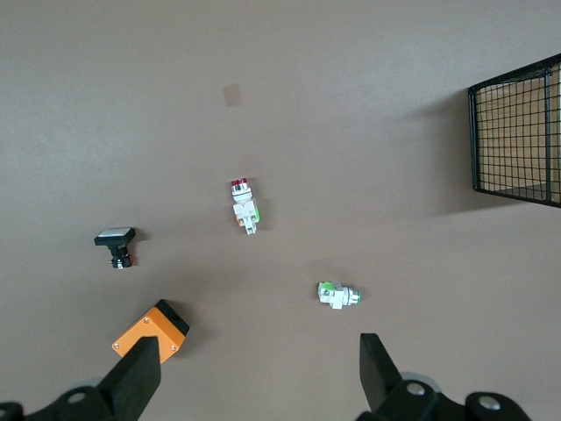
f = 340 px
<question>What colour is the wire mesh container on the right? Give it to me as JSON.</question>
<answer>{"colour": "black"}</answer>
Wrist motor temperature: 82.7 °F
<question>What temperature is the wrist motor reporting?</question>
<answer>82.7 °F</answer>
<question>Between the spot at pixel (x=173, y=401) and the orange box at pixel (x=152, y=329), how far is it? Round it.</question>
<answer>~19 cm</answer>
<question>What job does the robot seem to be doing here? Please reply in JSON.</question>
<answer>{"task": "possibly picking up scattered parts and sorting them into a container", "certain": false}</answer>
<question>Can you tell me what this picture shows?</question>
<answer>A gripper's dark fingers reach in over a plain greyish-beige surface with a few small parts scattered on it and a wire-mesh basket at the right edge.</answer>
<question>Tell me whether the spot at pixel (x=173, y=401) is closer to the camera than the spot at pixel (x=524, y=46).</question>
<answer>No</answer>
